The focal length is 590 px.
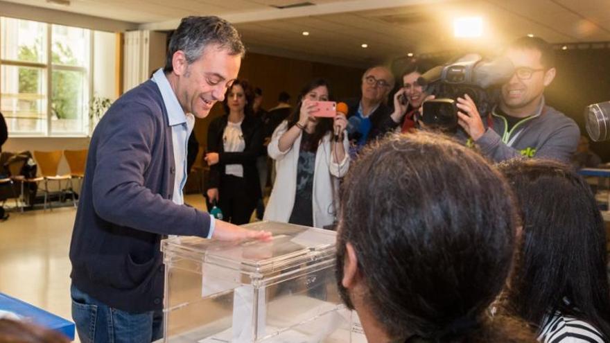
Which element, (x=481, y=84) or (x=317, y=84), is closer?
(x=481, y=84)

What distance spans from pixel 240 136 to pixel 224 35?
2.58 meters

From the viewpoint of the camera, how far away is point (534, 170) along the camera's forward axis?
3.80 ft

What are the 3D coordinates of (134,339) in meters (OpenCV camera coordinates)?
(-0.43, 0.42, 1.48)

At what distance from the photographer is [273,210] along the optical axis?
3.10 metres

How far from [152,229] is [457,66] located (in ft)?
4.51

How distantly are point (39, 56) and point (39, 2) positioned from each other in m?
2.12

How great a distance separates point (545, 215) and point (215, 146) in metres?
3.21

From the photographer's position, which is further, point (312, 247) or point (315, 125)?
point (315, 125)

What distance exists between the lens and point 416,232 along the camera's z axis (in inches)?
24.9

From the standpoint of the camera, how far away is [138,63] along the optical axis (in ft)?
24.9

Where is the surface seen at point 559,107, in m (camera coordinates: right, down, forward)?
(3.96, -1.00, 9.12)

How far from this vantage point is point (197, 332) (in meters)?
1.31

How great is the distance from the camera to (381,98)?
325cm

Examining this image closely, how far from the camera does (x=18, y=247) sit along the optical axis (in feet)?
17.4

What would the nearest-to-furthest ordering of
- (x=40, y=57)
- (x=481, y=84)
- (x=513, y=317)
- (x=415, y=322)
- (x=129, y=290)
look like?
(x=415, y=322) → (x=513, y=317) → (x=129, y=290) → (x=481, y=84) → (x=40, y=57)

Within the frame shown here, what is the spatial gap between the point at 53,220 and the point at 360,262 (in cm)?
667

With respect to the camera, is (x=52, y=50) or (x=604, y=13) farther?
(x=52, y=50)

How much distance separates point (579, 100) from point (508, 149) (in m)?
7.71

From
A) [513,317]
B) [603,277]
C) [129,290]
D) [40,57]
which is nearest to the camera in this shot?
[513,317]

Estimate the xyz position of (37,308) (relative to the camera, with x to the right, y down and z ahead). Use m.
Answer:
(-0.55, 0.28, 1.22)

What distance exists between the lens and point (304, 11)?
6.23 meters

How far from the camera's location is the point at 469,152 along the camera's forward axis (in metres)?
0.70
